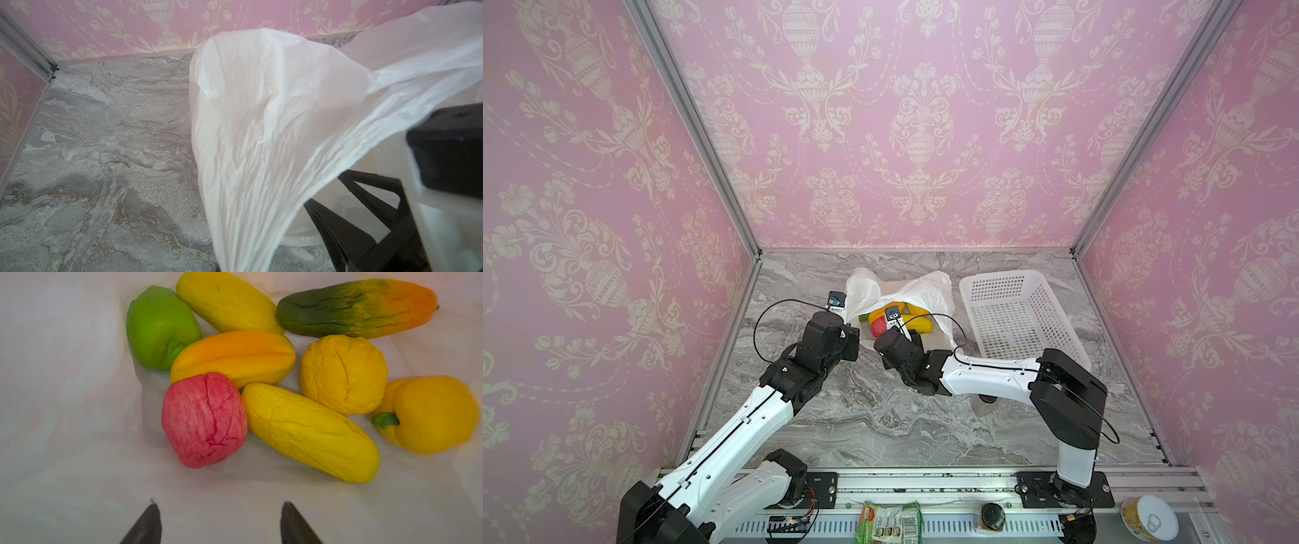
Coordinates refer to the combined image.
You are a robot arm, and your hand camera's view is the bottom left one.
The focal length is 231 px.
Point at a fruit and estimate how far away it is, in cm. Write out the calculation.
Position in the image: (308, 429)
Opposite edges: (297, 460), (322, 405)
Size in pixels = √((322 − 297)² + (460 − 405)²) = 60 px
Actual size ≈ 4.6 cm
Depth = focal length × actual size ÷ size in pixels = 231 × 4.6 ÷ 60 = 17.7 cm
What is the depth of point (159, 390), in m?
0.235
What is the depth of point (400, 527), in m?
0.186
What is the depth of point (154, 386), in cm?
23.8
